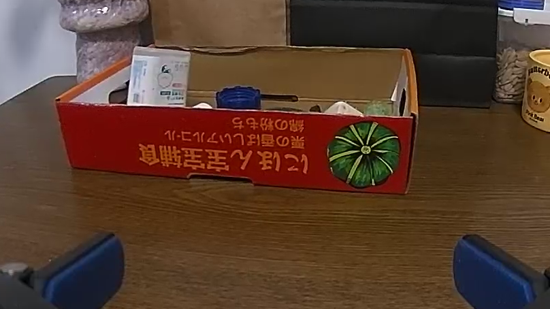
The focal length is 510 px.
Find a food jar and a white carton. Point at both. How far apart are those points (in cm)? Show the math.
Food jar: at (531, 43), depth ≈ 57.4 cm
White carton: at (160, 77), depth ≈ 51.9 cm
Offset in the image plane ≈ 43.9 cm
Depth offset = 57.4 − 51.9 = 5.5 cm
Total distance = √(offset in the image plane² + depth offset²) = √(43.9² + 5.5²) = 44.2 cm
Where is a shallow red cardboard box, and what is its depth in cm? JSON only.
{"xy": [235, 155], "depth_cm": 42.7}
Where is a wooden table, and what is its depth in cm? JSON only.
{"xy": [290, 226], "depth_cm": 37.7}
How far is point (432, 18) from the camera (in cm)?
58.1
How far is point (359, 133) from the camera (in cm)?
39.7
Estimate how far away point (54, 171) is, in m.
0.467
